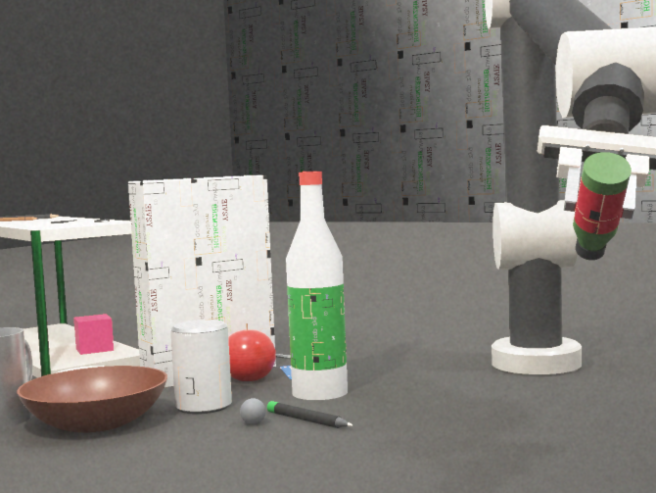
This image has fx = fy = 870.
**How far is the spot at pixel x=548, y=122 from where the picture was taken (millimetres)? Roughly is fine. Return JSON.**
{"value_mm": 1243}

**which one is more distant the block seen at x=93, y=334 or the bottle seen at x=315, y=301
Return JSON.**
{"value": "block"}

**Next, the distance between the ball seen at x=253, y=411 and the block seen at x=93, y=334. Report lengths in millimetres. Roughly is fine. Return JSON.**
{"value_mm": 493}

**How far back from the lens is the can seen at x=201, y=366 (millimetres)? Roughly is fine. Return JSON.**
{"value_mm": 1104}

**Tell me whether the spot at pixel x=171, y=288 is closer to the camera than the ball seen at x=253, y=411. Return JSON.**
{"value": false}

